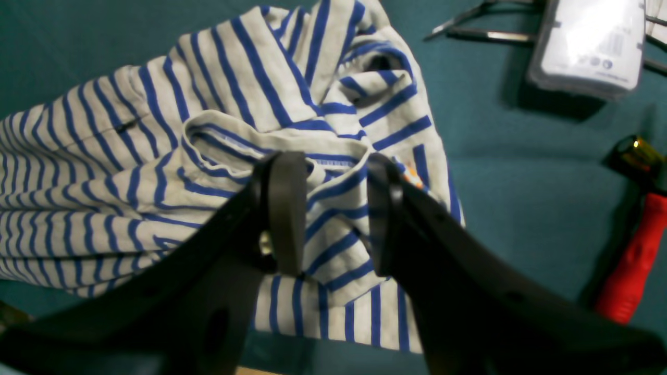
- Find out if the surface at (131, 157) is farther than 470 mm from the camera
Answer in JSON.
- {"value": false}
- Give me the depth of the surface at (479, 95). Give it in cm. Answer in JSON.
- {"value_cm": 16.5}
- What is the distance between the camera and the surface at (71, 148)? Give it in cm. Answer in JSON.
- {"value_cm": 19.9}
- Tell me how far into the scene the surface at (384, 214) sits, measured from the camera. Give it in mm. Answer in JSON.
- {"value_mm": 88}
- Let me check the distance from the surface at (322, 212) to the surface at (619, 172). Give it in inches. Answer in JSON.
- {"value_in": 6.5}
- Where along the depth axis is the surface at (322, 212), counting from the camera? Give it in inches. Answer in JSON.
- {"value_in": 6.0}
